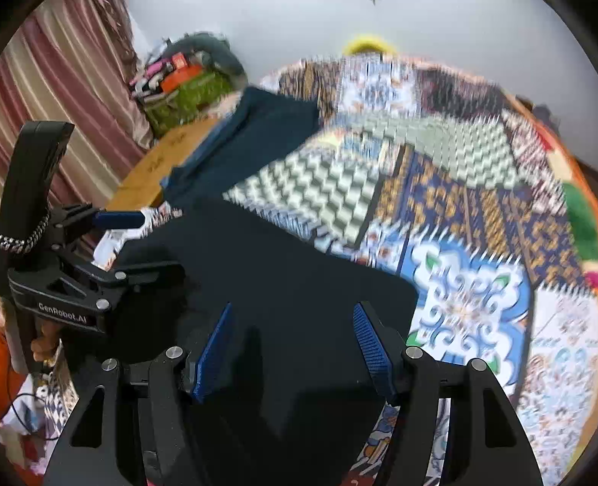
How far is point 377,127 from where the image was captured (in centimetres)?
28.4

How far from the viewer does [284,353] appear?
0.451 feet

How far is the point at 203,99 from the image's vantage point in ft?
4.015

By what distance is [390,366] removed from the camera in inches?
2.68

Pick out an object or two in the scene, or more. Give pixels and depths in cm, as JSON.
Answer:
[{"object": "patchwork bedspread", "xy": [470, 210], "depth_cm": 21.9}, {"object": "cluttered green bag", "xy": [185, 96], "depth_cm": 112.6}, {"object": "folded dark teal garment", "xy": [254, 142], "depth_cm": 42.0}]

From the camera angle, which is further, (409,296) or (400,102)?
(400,102)

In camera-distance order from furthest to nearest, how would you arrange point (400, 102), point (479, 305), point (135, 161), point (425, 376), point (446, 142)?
point (135, 161)
point (400, 102)
point (446, 142)
point (479, 305)
point (425, 376)

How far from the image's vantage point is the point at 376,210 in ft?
0.771

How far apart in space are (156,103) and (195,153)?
1.296 metres

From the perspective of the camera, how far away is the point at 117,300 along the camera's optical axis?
0.303 feet

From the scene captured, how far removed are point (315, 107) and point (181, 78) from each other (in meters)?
1.210

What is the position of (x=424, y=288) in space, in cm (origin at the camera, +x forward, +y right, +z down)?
(17.2, 10.3, 3.6)

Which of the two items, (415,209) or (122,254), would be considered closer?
(415,209)

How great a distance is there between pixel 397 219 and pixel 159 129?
73.39 inches

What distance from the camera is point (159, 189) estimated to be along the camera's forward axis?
0.538m

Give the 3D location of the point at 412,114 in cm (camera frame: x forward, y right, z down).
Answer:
(39.5, 23.7, -26.7)

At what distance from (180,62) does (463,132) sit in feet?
5.114

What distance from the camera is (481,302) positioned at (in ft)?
0.480
